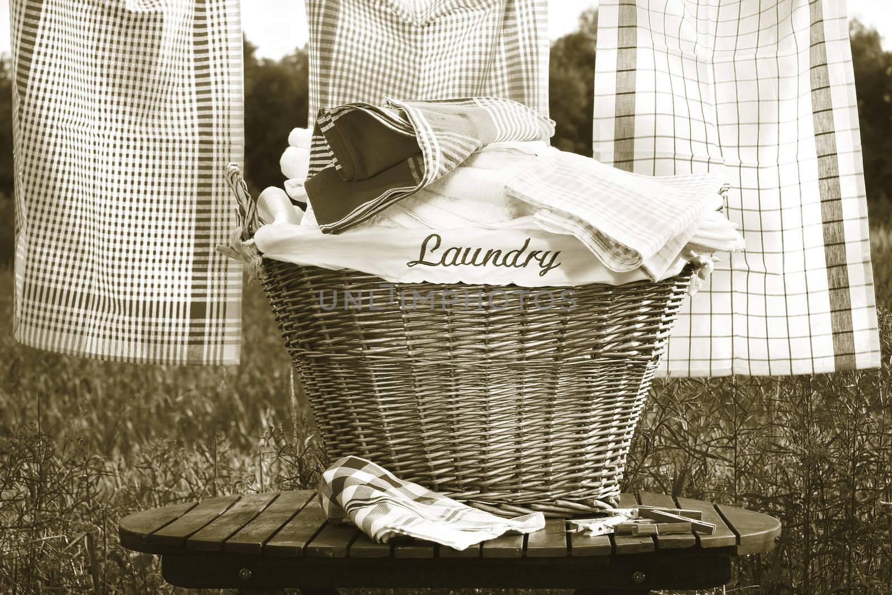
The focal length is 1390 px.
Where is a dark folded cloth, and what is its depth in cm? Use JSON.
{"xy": [402, 151], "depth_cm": 131.3}
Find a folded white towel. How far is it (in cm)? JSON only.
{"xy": [618, 209], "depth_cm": 128.5}
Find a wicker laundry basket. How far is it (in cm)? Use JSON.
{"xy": [475, 380], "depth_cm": 132.7}
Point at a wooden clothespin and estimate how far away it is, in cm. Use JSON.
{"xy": [652, 528], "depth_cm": 128.8}
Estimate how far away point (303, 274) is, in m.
1.357
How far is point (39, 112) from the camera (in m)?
1.633
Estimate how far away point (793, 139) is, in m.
1.738
